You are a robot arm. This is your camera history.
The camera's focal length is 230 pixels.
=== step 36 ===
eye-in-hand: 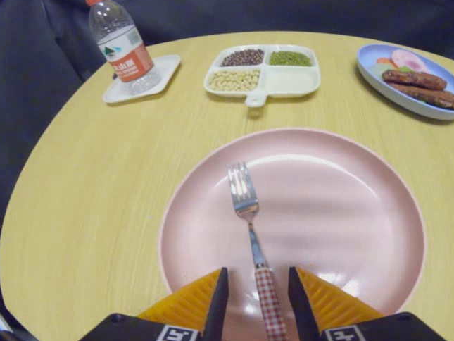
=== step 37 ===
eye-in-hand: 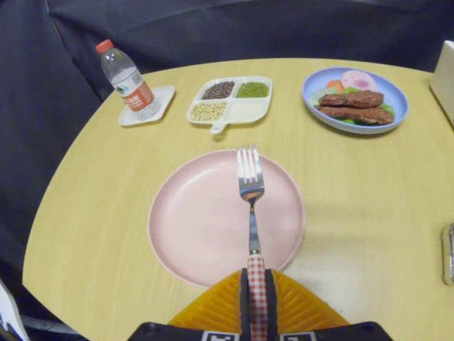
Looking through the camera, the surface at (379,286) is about 19 cm away.
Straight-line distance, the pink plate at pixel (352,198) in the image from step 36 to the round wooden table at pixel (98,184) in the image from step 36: 27 cm.
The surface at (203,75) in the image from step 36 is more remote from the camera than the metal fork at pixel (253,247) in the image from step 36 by 17 cm.
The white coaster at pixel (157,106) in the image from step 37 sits 47 cm from the camera.
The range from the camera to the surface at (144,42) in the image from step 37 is 62 cm.
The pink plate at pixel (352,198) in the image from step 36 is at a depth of 17 cm.
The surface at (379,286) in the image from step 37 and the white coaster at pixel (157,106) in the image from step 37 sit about 54 cm from each other.
